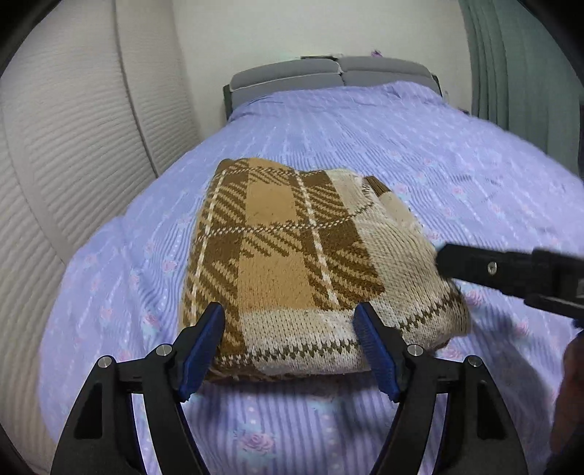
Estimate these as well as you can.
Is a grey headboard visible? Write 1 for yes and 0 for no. 1
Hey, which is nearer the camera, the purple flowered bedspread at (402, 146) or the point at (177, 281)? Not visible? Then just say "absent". The point at (177, 281)
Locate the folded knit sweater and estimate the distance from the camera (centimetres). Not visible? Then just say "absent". (292, 256), 14.5cm
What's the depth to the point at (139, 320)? About 18.6cm
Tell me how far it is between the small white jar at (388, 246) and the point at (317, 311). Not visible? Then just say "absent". absent
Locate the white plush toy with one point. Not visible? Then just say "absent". absent
